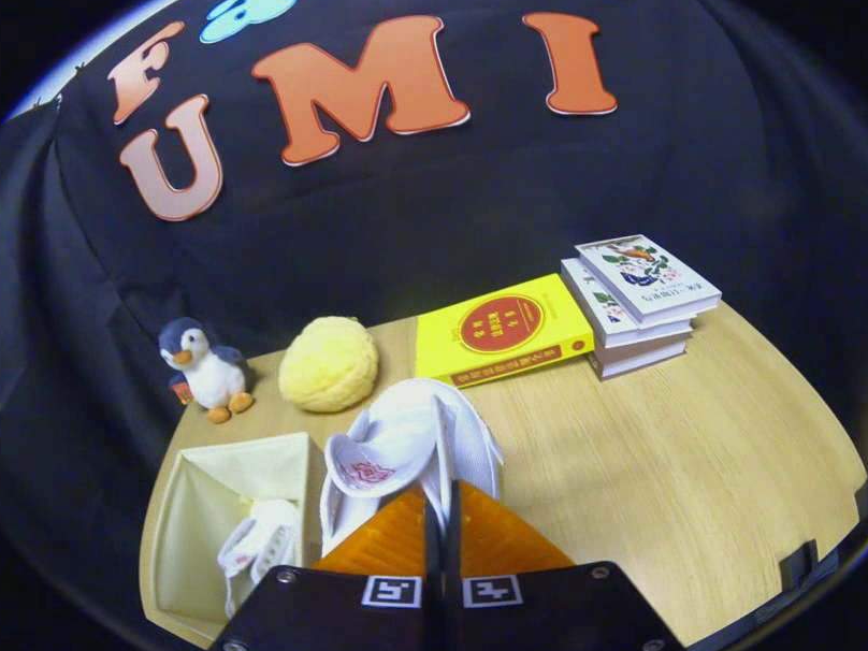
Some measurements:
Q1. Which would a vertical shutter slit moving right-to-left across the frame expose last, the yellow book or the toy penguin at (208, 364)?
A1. the toy penguin

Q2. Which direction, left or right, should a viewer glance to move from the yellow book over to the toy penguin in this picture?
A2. left

